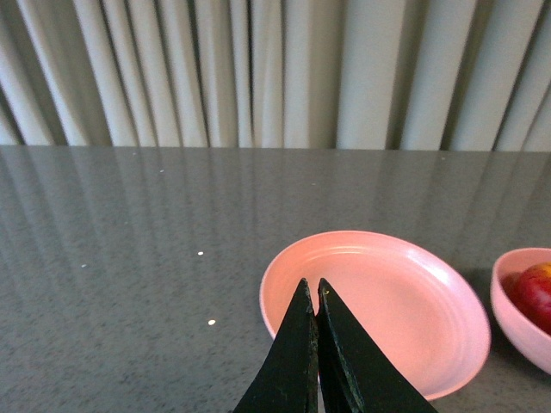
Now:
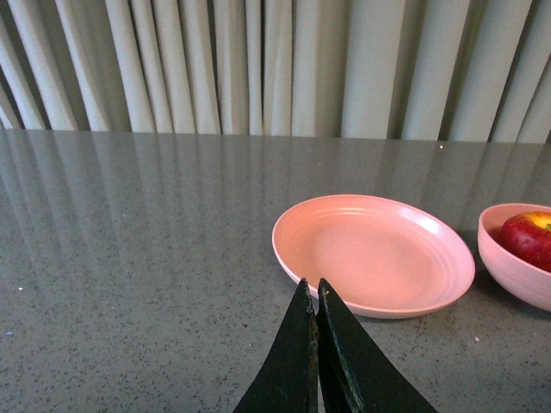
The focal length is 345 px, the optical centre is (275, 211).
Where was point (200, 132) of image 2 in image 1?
[185, 145]
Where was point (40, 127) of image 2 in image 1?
[13, 143]
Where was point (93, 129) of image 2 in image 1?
[71, 144]
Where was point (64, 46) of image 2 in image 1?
[32, 54]
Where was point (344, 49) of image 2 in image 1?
[339, 54]
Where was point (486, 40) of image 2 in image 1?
[493, 43]
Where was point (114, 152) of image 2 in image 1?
[92, 172]
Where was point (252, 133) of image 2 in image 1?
[242, 145]
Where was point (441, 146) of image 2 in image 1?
[443, 158]
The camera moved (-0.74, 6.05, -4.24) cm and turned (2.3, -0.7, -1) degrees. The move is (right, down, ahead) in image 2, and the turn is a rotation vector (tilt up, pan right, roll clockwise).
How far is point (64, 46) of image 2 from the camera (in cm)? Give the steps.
Match in image 1: (32, 54)
Lens distortion: small
Without the rotation = (32, 54) rotated by (-2.3, 0.7, 1) degrees = (45, 68)
Shift in y = 68 - 46 = 22 px
Pixels from centre = 68 - 211 = -143 px
Depth = (focal length × move down - pixels from centre × move ahead) / shift = (345 × 6.05 - (-143) × (-4.24)) / 22 = (2087.25 - 606.32) / 22 = 1480.93 / 22 = 67.3 cm
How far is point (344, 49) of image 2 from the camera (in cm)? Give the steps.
Match in image 1: (339, 54)
Lens distortion: small
Without the rotation = (339, 54) rotated by (-2.3, 0.7, 1) degrees = (345, 71)
Shift in y = 71 - 49 = 22 px
Pixels from centre = 71 - 211 = -140 px
Depth = (focal length × move down - pixels from centre × move ahead) / shift = (345 × 6.05 - (-140) × (-4.24)) / 22 = (2087.25 - 593.6) / 22 = 1493.65 / 22 = 67.9 cm
